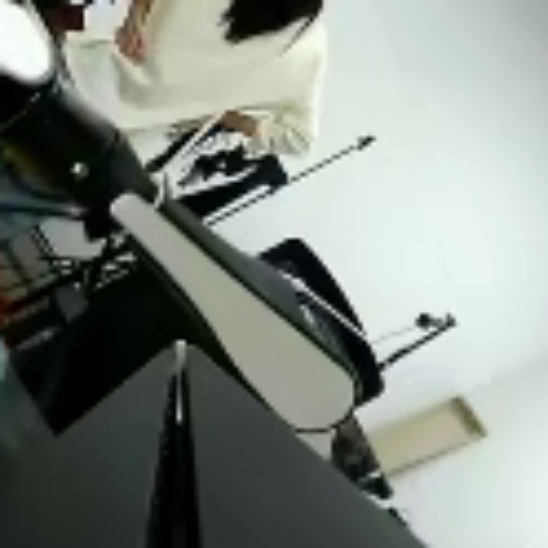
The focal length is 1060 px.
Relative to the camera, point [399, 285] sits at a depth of 507 cm.
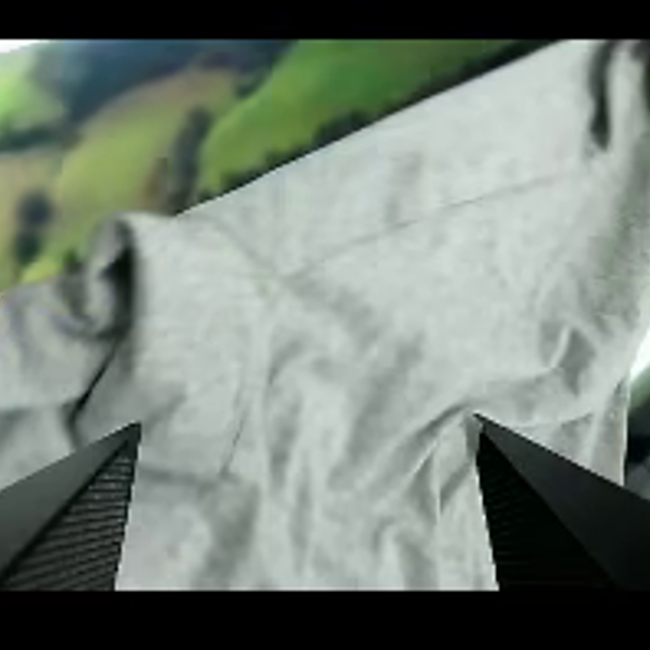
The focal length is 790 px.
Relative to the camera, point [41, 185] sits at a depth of 31 cm.
